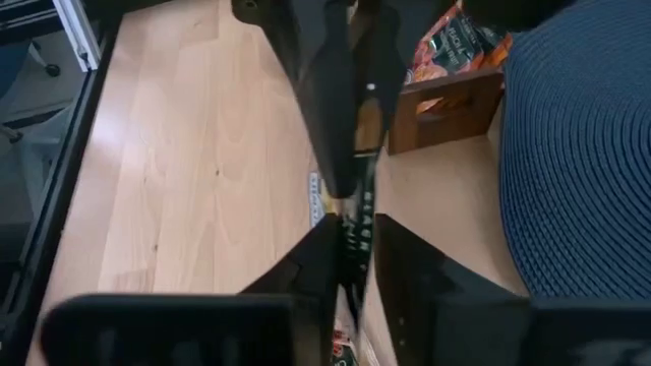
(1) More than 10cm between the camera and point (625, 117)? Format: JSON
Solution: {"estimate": true}
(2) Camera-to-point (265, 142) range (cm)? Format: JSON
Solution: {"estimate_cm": 29.2}
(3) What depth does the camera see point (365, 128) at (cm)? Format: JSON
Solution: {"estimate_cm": 9.4}
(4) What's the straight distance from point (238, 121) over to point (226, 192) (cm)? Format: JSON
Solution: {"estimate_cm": 7.6}
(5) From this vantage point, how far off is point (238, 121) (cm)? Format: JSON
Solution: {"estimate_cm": 31.0}
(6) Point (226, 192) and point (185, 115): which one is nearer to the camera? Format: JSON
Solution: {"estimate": "point (226, 192)"}
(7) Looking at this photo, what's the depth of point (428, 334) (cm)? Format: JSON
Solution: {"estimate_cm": 6.5}
